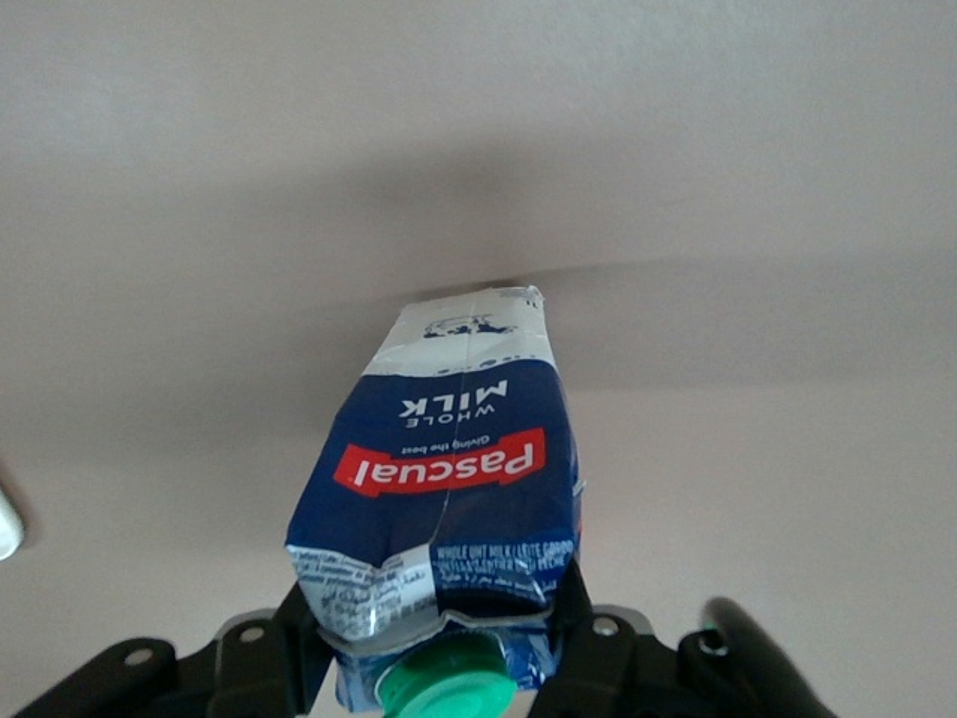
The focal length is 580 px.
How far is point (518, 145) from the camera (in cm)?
30.6
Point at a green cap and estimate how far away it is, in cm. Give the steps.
Position in the image: (456, 676)
Opposite edges: (385, 675), (507, 675)
Span in the image = 507 - 385 = 122 px
Physical span: about 2.6 cm
Distance = focal length * physical span / span in the image = 580 * 2.6 / 122 = 12.4 cm
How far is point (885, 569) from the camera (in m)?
0.403
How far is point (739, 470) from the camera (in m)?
0.380
